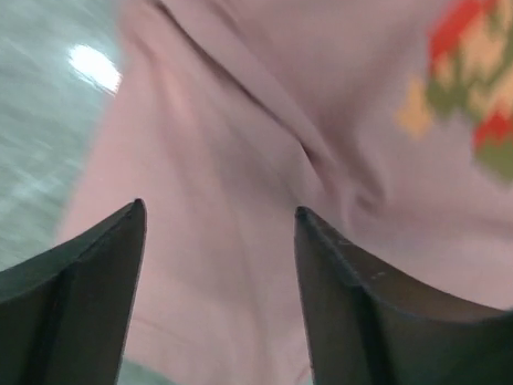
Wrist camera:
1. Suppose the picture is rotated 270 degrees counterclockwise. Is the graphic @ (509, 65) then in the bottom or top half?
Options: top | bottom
bottom
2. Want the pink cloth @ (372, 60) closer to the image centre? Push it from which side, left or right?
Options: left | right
right
